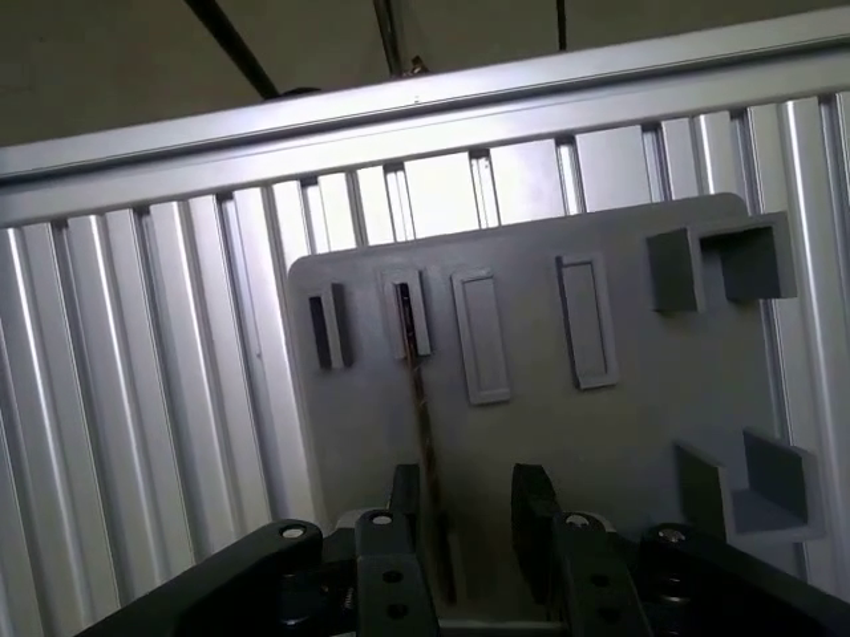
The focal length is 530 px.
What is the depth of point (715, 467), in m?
0.202
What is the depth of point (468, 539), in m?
0.239
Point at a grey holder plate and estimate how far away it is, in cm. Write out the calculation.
Position in the image: (591, 341)
Edges: (314, 452), (769, 382)
Span in pixels = sqrt((769 - 314)^2 + (452 - 382)^2) = 460 px
Real span ≈ 20.7 cm
Depth = focal length * real span / span in pixels = 530 * 20.7 / 460 = 23.9 cm
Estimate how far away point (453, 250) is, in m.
0.231
